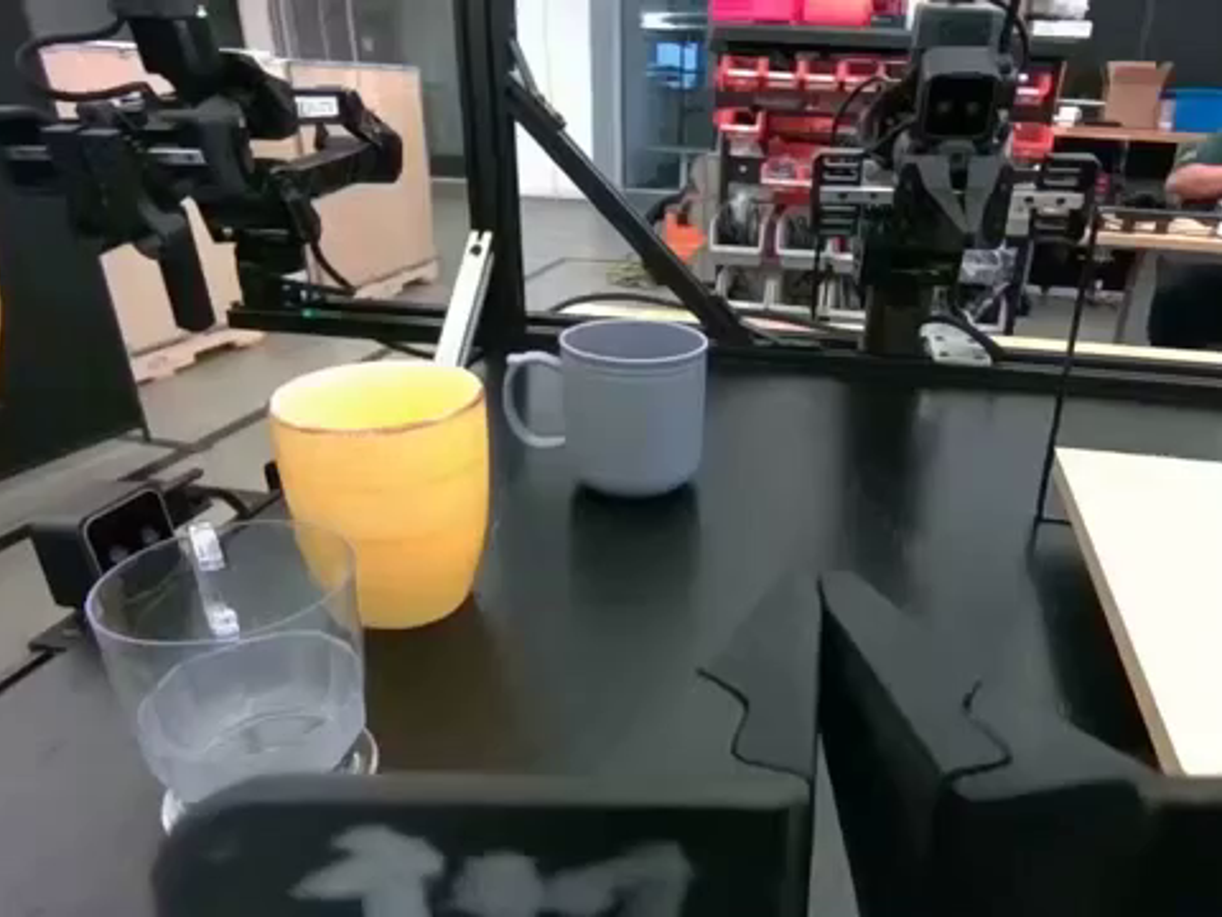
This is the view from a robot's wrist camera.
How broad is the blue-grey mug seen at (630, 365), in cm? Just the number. 12.1
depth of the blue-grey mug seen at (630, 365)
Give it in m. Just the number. 0.446
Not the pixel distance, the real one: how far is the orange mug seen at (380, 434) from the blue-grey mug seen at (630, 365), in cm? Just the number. 16.0
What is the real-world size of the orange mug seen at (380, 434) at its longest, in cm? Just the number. 11.8
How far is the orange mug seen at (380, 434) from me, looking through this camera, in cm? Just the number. 31.3
